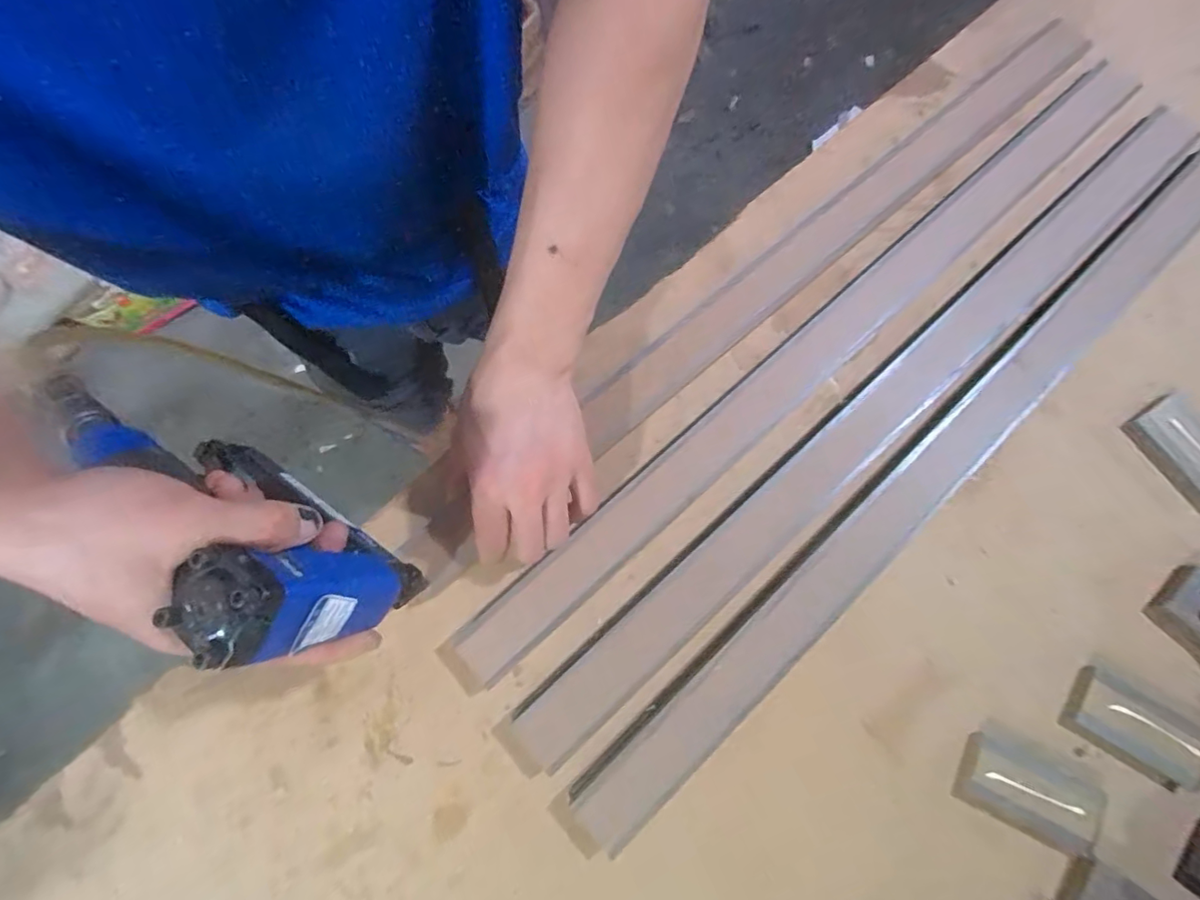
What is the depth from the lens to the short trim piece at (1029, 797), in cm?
33.6
